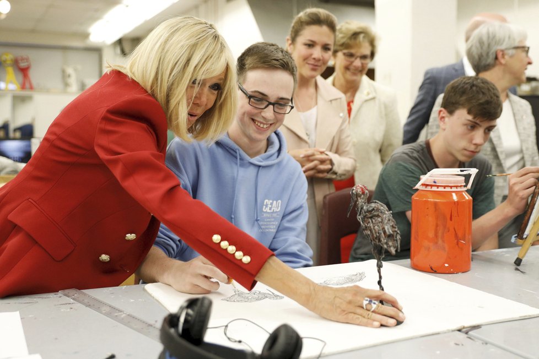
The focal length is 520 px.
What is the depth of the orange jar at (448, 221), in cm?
138.3
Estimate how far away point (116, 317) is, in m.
1.021
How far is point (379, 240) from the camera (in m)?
1.056
